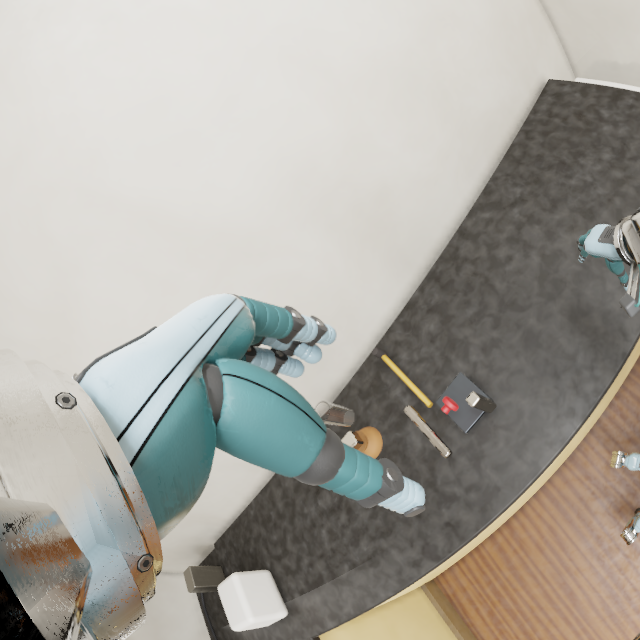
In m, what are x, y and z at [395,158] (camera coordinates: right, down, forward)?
(0.204, -0.436, 0.805)

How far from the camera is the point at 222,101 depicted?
572 mm

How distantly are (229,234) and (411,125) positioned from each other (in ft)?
1.86

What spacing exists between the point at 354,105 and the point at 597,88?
928mm

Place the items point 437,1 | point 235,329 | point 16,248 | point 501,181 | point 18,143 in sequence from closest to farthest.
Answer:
1. point 235,329
2. point 18,143
3. point 16,248
4. point 437,1
5. point 501,181

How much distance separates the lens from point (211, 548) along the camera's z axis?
1.44 meters

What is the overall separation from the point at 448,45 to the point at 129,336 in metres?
1.20

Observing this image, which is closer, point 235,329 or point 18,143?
point 235,329

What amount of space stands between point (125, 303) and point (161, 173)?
0.32 m

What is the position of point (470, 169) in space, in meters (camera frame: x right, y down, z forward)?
(0.489, -0.489, 0.922)

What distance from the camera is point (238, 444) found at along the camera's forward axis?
3.03 inches

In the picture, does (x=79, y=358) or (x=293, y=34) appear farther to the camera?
(x=79, y=358)

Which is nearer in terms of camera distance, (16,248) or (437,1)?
(16,248)

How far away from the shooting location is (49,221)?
52.6cm

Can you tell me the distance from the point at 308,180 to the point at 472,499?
2.864ft

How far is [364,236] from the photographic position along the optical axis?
2.921ft

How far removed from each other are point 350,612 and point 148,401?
3.677ft

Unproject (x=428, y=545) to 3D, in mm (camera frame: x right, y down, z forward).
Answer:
(282, 585, 687)

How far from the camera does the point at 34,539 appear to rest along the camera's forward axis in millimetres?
14

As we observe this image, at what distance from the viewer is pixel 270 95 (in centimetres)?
60.4

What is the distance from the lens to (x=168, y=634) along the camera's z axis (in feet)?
3.50

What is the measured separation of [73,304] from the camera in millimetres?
637

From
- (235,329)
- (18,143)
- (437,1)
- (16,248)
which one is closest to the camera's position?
(235,329)
